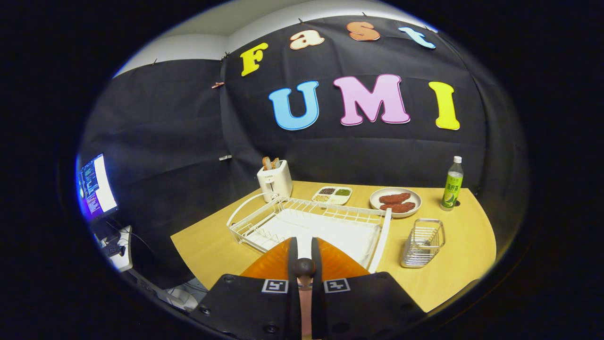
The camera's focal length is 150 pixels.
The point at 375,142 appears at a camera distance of 668 millimeters.
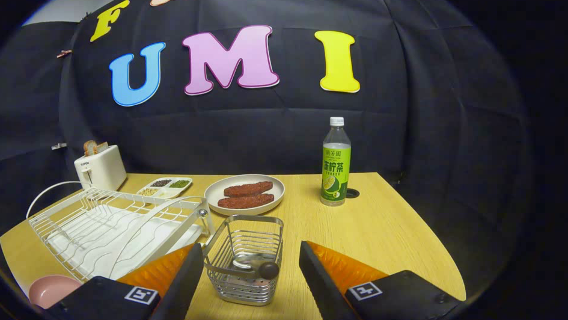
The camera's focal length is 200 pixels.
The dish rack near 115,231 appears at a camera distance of 280 millimeters.
